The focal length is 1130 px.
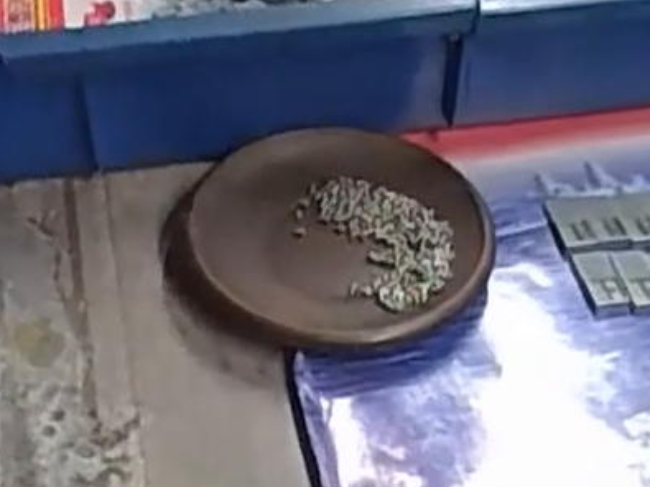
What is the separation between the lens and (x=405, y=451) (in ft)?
1.228

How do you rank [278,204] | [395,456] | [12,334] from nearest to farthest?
[395,456] → [12,334] → [278,204]

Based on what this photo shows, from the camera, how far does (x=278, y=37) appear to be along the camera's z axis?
0.419 meters

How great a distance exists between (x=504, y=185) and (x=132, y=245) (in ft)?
0.506

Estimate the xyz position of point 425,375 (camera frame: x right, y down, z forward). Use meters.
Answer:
(0.035, 0.046, 0.397)

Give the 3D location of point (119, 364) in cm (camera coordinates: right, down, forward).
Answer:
(-7.3, 4.3, 40.5)

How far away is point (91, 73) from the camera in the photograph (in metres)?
0.418

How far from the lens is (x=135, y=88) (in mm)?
429

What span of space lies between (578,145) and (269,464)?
0.684ft

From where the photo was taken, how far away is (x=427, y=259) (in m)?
0.425

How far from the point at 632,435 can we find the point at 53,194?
244 millimetres

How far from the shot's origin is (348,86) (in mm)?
450

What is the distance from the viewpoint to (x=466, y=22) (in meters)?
0.430

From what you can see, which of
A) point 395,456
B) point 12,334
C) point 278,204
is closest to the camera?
point 395,456

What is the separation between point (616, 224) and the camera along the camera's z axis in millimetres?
449

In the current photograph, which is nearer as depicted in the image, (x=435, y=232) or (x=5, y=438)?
(x=5, y=438)

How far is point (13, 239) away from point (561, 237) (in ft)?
0.714

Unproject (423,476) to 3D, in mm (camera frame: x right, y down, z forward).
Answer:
(32, 76, 368)

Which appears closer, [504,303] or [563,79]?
[504,303]

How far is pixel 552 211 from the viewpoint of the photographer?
460 millimetres

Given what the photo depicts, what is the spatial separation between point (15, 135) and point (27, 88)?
2.9 centimetres

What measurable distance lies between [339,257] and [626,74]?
150 mm
